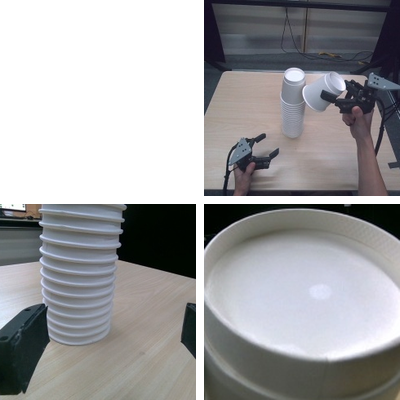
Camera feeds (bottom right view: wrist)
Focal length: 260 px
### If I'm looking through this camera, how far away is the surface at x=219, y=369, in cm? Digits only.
6.3

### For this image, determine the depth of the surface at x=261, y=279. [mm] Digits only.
82

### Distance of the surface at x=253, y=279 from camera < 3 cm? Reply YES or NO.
NO

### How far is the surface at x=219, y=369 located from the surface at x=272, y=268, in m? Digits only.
0.037

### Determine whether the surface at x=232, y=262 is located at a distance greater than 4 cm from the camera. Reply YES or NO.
YES

